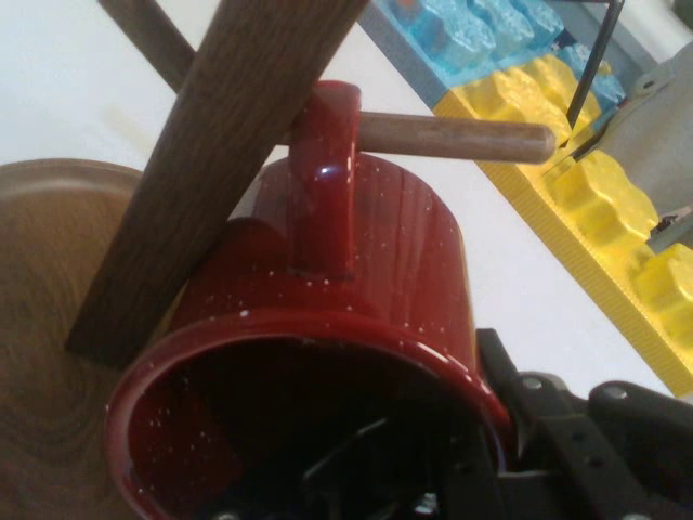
<question>Give an estimate of the distance between the spot at pixel x=505, y=62 and the trunk seen at x=217, y=163.</question>
<answer>The vector from the spot at pixel x=505, y=62 to the trunk seen at x=217, y=163 has a length of 840 mm.</answer>
<question>Is the spot at pixel x=286, y=57 more in the foreground than the spot at pixel x=505, y=62? True or false?</question>
<answer>True</answer>
<question>Say which is more distant from the camera: the trunk seen at x=217, y=163 or the spot at pixel x=31, y=389.</question>
<answer>Between the trunk seen at x=217, y=163 and the spot at pixel x=31, y=389, the one lying at greater depth is the spot at pixel x=31, y=389.</answer>
<question>How far does the spot at pixel x=37, y=444 lie from the point of view of this shot?</question>
<answer>The distance from the camera to the spot at pixel x=37, y=444 is 210 mm.</answer>
<question>Find the depth of the spot at pixel x=535, y=303.</question>
<answer>In this image, the depth of the spot at pixel x=535, y=303 is roughly 451 mm.</answer>
